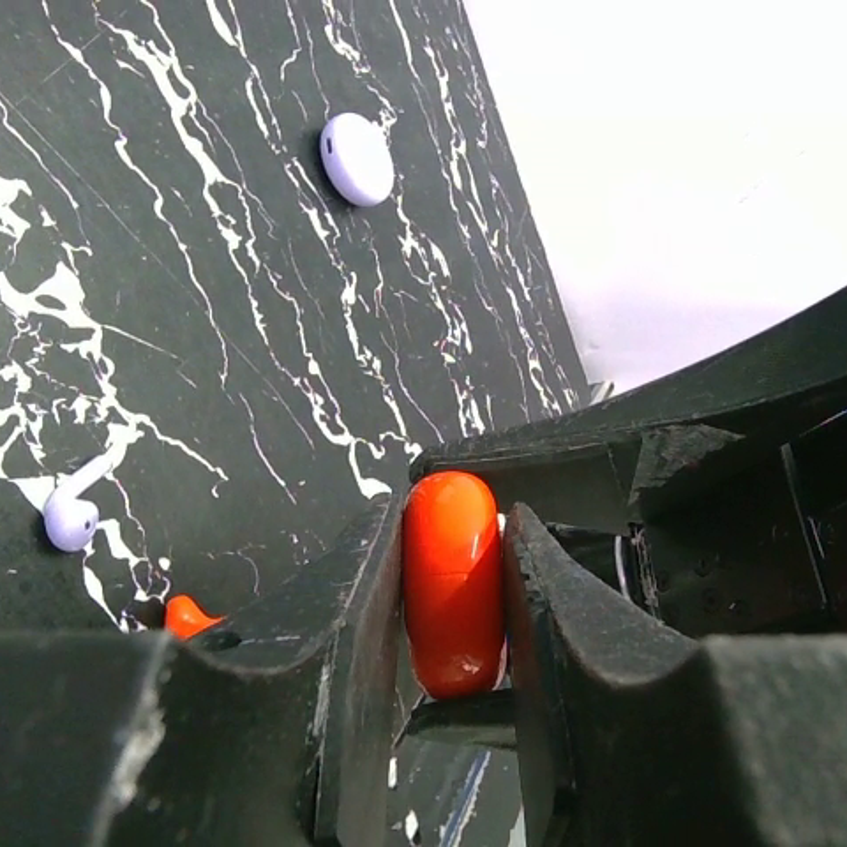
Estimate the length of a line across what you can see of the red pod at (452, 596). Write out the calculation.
Physical span: about 4.4 cm
Opposite edges: (447, 471), (457, 695)
Apparent span = sqrt((457 - 447)^2 + (695 - 471)^2) = 224 px
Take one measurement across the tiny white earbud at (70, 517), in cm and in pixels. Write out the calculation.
Physical span: about 2.6 cm
Opposite edges: (62, 549), (83, 467)
Apparent span = sqrt((83 - 62)^2 + (549 - 467)^2) = 85 px
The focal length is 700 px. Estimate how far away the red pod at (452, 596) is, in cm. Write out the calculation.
Distance from the camera = focal length * physical span / apparent span = 700 * 4.4 / 224 = 13.8 cm
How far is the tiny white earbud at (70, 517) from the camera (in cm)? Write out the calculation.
Distance from the camera = focal length * physical span / apparent span = 700 * 2.6 / 85 = 21.4 cm
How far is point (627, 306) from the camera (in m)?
0.700
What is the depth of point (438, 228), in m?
0.473
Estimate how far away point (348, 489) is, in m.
0.337
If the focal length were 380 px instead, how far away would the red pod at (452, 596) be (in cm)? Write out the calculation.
Distance from the camera = focal length * physical span / apparent span = 380 * 4.4 / 224 = 7.5 cm
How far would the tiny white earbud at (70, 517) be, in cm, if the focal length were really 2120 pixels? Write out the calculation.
Distance from the camera = focal length * physical span / apparent span = 2120 * 2.6 / 85 = 64.8 cm
